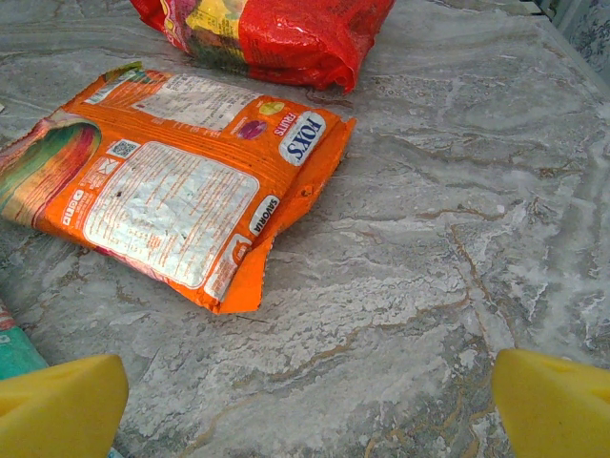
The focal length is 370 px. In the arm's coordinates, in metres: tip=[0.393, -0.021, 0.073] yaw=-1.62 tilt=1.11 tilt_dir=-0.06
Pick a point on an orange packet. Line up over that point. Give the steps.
Orange packet: pixel (182, 182)
Spot straight below the gripper: (309, 418)
Error right in the image ≈ -0.056 m
Error up in the image ≈ 0.090 m
Image right, in the arm's axes = (cos(yaw), sin(yaw)) = (cos(-1.62), sin(-1.62)) = (-0.049, -0.999)
Image up, in the arm's axes = (-sin(yaw), cos(yaw)) = (0.999, -0.049)
Move = error right × image right + error up × image up = -0.056 × (-0.049, -0.999) + 0.090 × (0.999, -0.049) = (0.093, 0.052) m
Target = tip + move = (0.393, -0.021) + (0.093, 0.052) = (0.486, 0.031) m
Distance to move = √(0.093² + 0.052²) = 0.107 m
Already lined up (within 0.02 m)? 0.107 ≥ 0.02, so no
